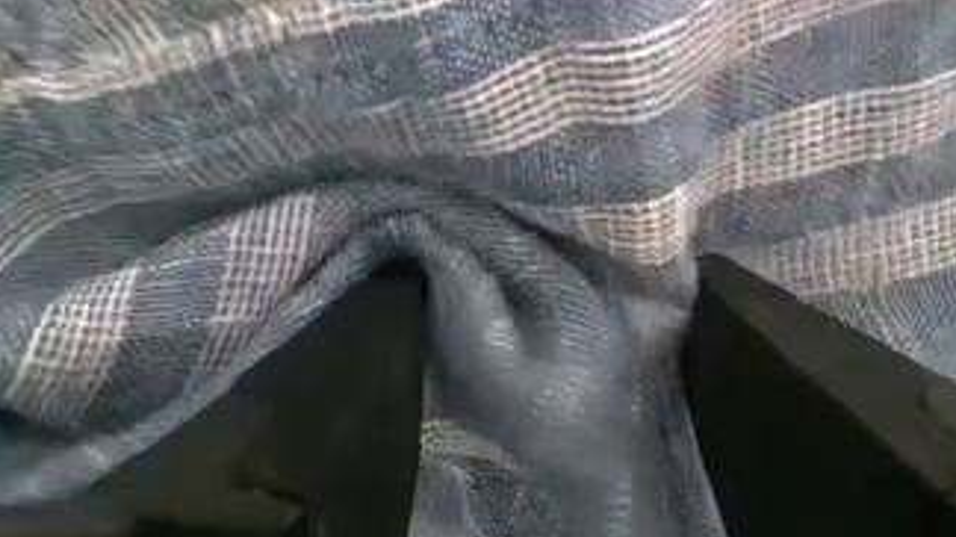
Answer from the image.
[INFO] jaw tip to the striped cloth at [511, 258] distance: 0.012 m
